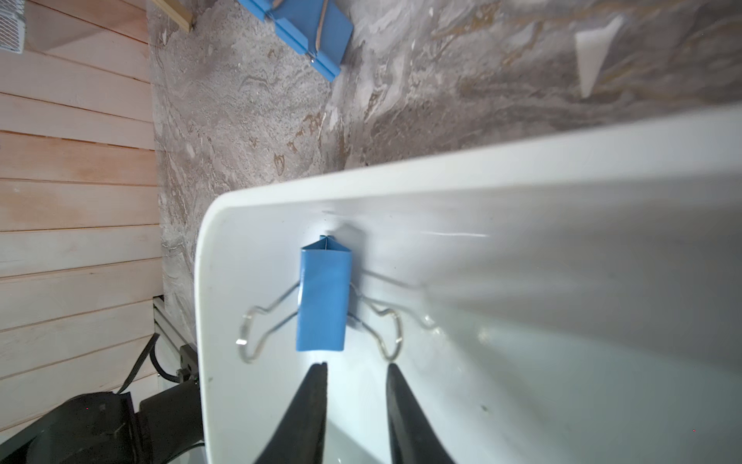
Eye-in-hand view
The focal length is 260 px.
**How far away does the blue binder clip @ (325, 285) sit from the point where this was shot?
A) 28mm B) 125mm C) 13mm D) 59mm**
B

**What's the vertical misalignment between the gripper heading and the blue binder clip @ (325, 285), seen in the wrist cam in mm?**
Up 9mm.

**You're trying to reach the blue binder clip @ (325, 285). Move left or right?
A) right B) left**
B

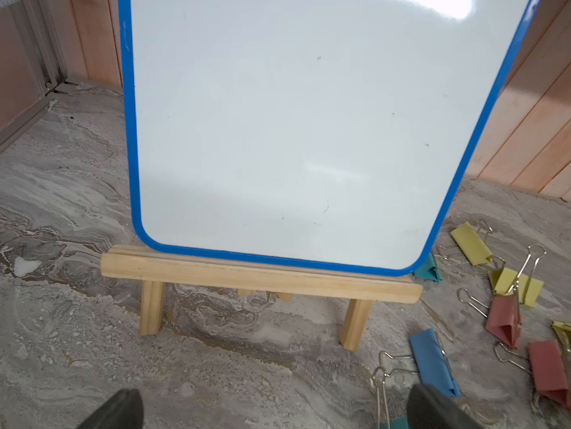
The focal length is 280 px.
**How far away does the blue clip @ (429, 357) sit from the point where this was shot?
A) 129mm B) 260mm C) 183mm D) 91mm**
B

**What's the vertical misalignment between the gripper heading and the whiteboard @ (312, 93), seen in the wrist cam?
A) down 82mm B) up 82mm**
B

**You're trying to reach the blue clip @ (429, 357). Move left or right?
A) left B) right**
B

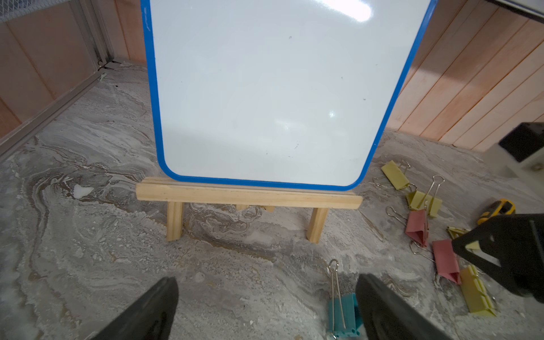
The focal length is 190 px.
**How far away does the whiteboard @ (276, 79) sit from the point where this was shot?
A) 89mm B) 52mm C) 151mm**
C

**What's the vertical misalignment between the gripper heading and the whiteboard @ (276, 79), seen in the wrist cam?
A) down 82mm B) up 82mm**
B

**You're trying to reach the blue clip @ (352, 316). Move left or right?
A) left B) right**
B

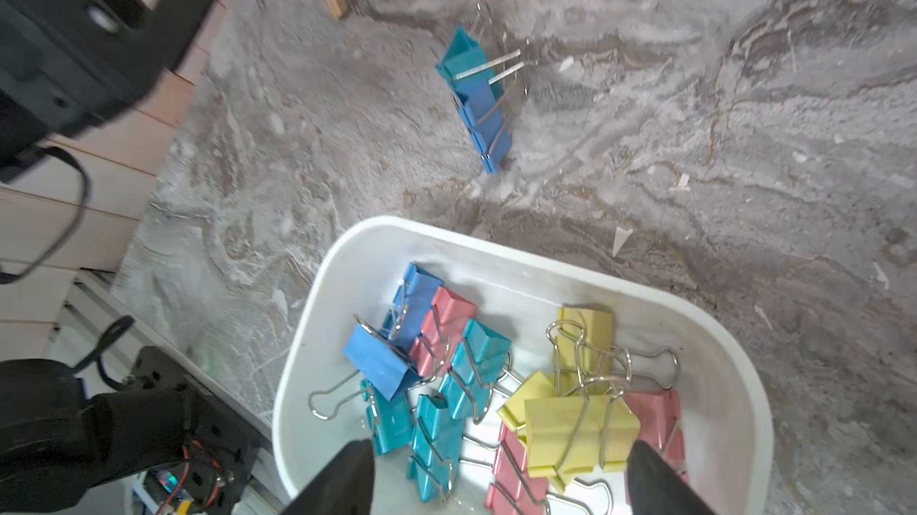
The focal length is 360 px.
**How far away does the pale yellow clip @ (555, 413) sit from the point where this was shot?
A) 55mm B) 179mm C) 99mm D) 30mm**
B

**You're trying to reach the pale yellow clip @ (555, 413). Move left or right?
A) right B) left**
A

